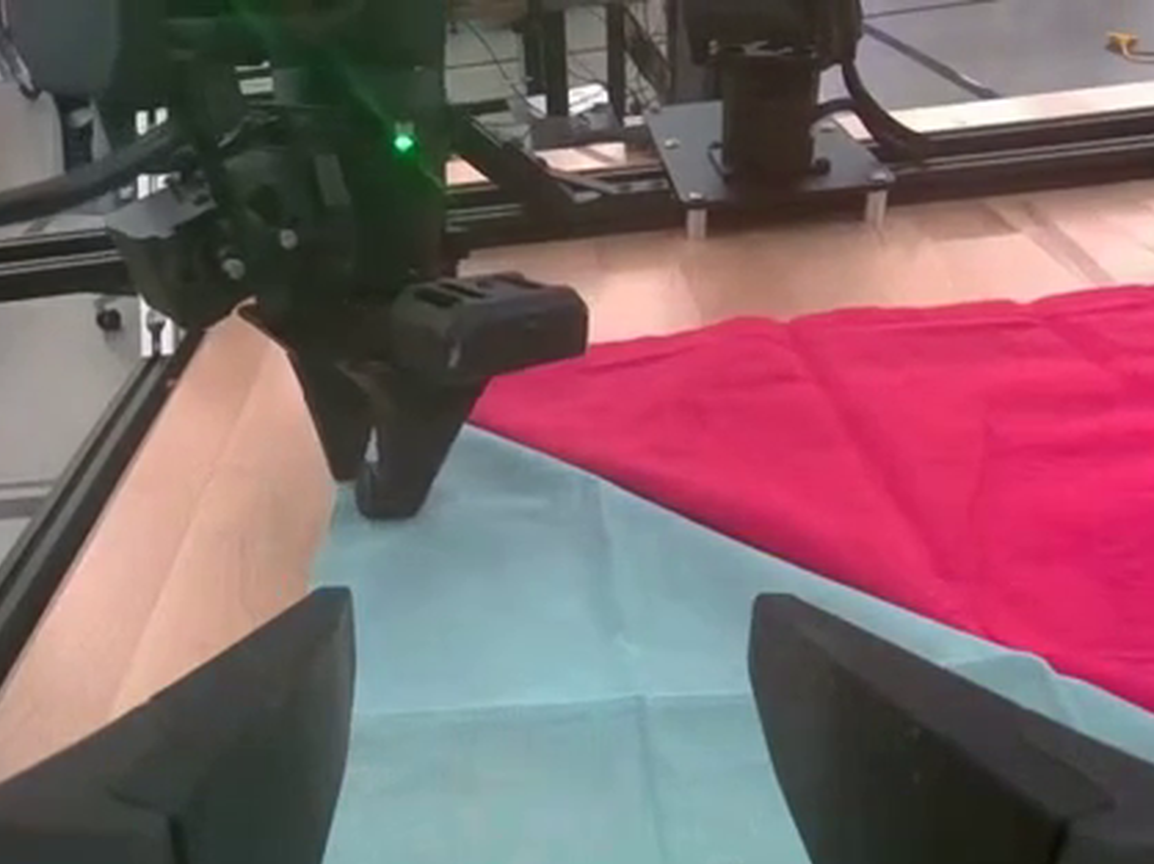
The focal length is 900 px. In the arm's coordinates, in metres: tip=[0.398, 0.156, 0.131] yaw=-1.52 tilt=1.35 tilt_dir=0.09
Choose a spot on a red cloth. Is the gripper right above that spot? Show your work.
Red cloth: at (1061, 467)
Spot straight below the gripper: below the picture
Error right in the picture ≈ 0.188 m
Error up in the picture ≈ 0.200 m
Picture right, in the arm's axes = (cos(yaw), sin(yaw)) = (cos(-1.52), sin(-1.52)) = (0.051, -0.999)
Picture up, in the arm's axes = (-sin(yaw), cos(yaw)) = (0.999, 0.051)
Move = error right * picture right + error up * picture up = 0.188 * (0.051, -0.999) + 0.200 * (0.999, 0.051) = (0.209, -0.178) m
Target = tip + move = (0.398, 0.156) + (0.209, -0.178) = (0.607, -0.022) m
Distance to move = sqrt(0.209^2 + (-0.178)^2) = 0.275 m
Lined up (within 0.02 m)? 0.275 >= 0.02, so no
